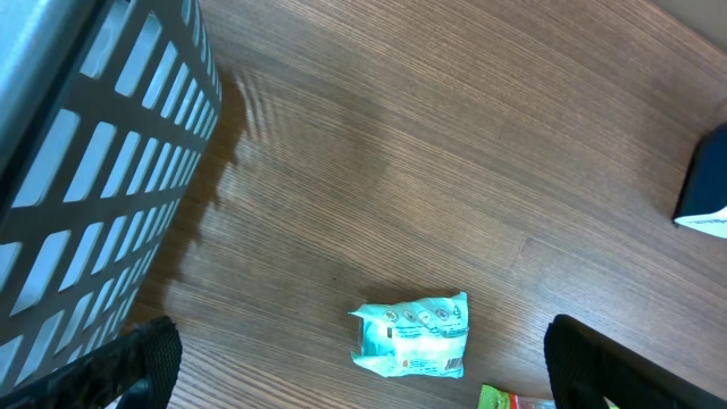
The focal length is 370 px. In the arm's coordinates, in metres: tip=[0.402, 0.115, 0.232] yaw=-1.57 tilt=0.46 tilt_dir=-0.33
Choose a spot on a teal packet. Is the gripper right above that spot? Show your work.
Teal packet: pixel (412, 342)
Spot straight below the gripper: (320, 236)
Error right in the image ≈ 0.077 m
Error up in the image ≈ -0.085 m
Image right, in the arm's axes = (cos(yaw), sin(yaw)) = (cos(-1.57), sin(-1.57)) = (0.001, -1.000)
Image up, in the arm's axes = (-sin(yaw), cos(yaw)) = (1.000, 0.001)
Move = error right × image right + error up × image up = 0.077 × (0.001, -1.000) + (-0.085) × (1.000, 0.001) = (-0.085, -0.077) m
Goal = tip + move = (0.402, 0.115) + (-0.085, -0.077) = (0.317, 0.038) m
Length of the move = √((-0.085)² + (-0.077)²) = 0.115 m
Lined up (within 0.02 m)? 0.115 ≥ 0.02, so no
